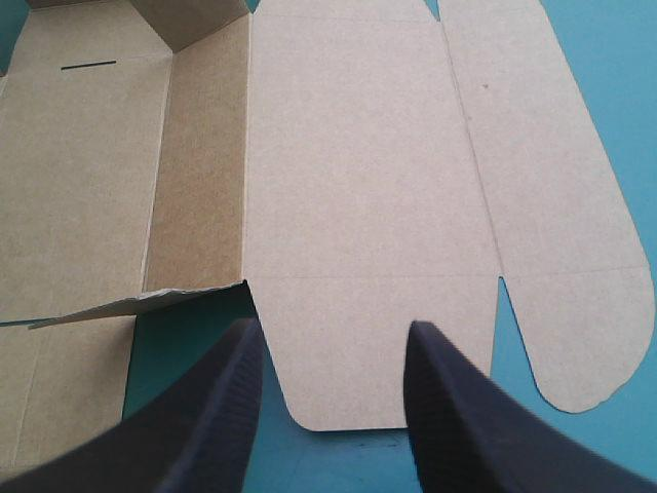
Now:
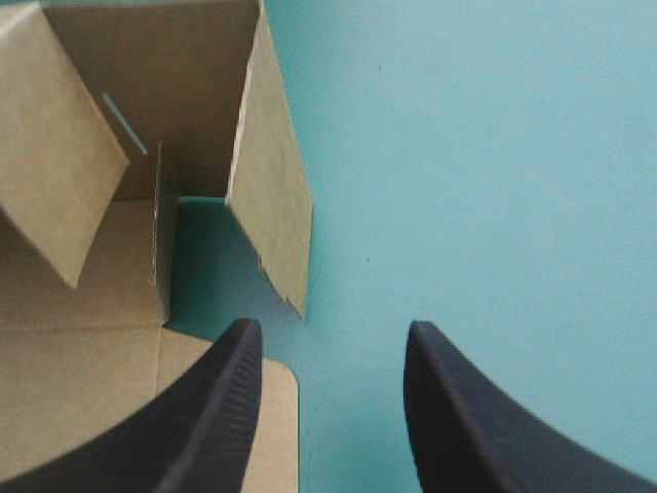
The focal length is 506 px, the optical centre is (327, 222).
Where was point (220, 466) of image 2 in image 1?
on the gripper
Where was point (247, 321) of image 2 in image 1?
on the gripper
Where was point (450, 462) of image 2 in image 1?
on the gripper
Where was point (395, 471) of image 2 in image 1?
hidden
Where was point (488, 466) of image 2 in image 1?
on the gripper
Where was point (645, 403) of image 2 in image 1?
out of view
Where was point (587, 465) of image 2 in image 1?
on the gripper
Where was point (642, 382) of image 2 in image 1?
out of view
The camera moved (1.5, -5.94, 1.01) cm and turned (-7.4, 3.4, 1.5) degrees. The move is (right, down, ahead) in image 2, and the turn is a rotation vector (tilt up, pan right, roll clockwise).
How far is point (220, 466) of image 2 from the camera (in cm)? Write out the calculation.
Same point in image 1: it moves with the camera, so can't triangulate
Depth by eye ≈ 8.4 cm
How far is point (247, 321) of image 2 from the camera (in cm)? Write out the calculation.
Same point in image 1: it moves with the camera, so can't triangulate
Depth by eye ≈ 11.5 cm
